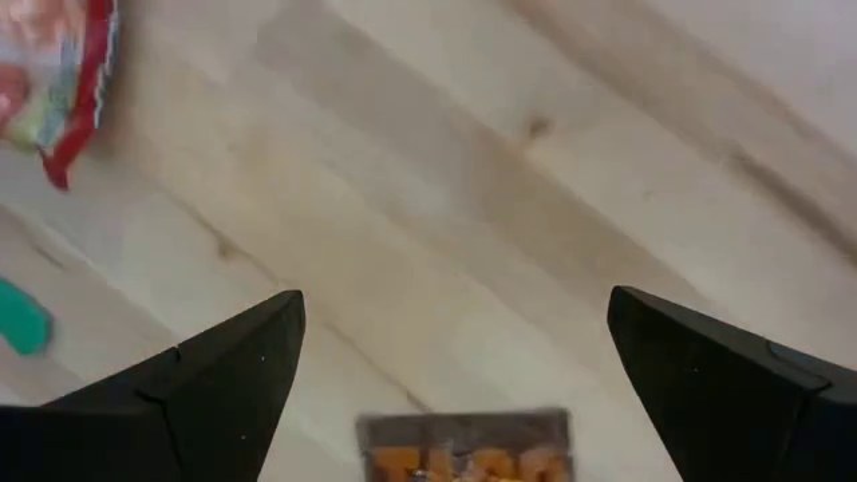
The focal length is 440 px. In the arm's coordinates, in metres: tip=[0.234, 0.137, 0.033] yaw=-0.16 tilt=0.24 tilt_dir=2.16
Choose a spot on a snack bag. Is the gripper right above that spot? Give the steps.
Snack bag: pixel (58, 32)
Where the gripper would land: (478, 268)
Offset right in the picture ~ -0.125 m
Offset up in the picture ~ 0.074 m
Picture right, in the arm's axes = (cos(yaw), sin(yaw)) = (cos(-0.16), sin(-0.16)) = (0.987, -0.159)
Picture up, in the arm's axes = (-sin(yaw), cos(yaw)) = (0.159, 0.987)
Move = offset right * picture right + offset up * picture up = -0.125 * (0.987, -0.159) + 0.074 * (0.159, 0.987) = (-0.112, 0.093) m
Goal = tip + move = (0.234, 0.137) + (-0.112, 0.093) = (0.122, 0.230) m
Distance to move = sqrt((-0.112)**2 + 0.093**2) = 0.146 m
Lined up (within 0.02 m)? 0.146 >= 0.02, so no
